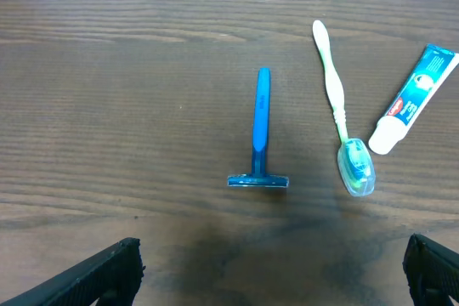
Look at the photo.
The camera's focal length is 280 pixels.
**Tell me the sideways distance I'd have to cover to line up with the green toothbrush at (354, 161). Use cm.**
That's 5.9 cm to the right.

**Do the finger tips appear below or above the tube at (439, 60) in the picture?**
The finger tips appear below the tube at (439, 60) in the picture.

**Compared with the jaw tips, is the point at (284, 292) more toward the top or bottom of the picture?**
The point at (284, 292) is closer to the bottom edge than the jaw tips.

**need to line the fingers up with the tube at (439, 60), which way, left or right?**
Easy: right.

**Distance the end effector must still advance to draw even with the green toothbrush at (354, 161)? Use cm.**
Around 9.3 cm to go.

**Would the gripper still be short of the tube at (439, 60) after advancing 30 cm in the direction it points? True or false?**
False.

